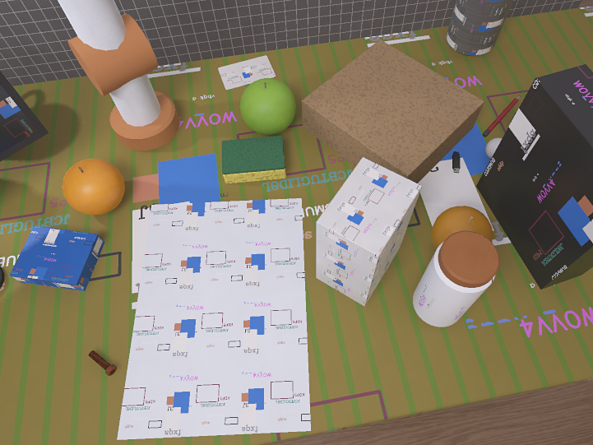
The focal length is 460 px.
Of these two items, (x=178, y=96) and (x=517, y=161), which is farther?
(x=178, y=96)

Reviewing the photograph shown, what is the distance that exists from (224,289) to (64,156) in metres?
0.334

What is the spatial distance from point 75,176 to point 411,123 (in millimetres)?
447

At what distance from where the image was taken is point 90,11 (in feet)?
1.691

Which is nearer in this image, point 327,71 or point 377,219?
point 377,219

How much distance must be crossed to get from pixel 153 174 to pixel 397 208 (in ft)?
1.247

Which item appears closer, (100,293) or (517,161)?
(517,161)

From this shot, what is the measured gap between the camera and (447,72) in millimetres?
749

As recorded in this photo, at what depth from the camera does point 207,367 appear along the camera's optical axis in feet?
1.758

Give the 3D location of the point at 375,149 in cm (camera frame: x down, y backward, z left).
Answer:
(-9.7, -60.5, -10.5)

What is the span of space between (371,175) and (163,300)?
0.991 ft

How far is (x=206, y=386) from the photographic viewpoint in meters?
0.526

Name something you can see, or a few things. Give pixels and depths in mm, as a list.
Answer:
- bolt (103, 363): 533 mm
- pen (500, 117): 690 mm
- card (246, 72): 764 mm
- jar (456, 278): 429 mm

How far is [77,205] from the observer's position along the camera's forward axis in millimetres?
596

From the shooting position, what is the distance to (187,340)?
552 millimetres

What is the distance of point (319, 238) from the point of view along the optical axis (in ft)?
1.575

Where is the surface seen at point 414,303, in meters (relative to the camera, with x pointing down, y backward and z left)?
(0.097, -0.551, -0.142)

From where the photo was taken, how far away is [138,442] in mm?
501
